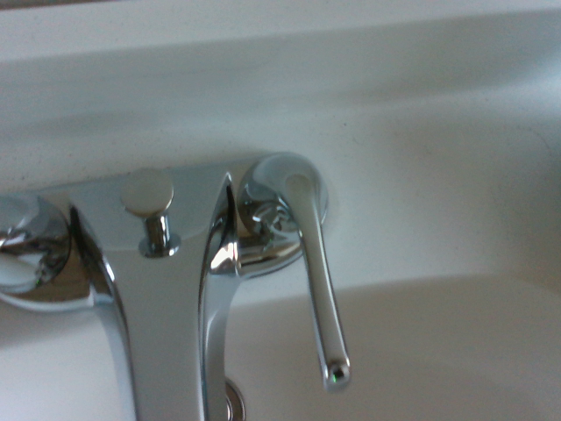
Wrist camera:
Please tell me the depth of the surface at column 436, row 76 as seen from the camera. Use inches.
10.1
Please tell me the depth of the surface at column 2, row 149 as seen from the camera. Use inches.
9.3
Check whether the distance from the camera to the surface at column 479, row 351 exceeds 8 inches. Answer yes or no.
Yes
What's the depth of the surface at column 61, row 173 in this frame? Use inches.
9.4
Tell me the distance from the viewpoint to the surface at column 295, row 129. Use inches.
10.1
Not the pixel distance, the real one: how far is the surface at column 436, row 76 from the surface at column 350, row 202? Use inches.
2.9
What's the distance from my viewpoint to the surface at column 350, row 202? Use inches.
9.9
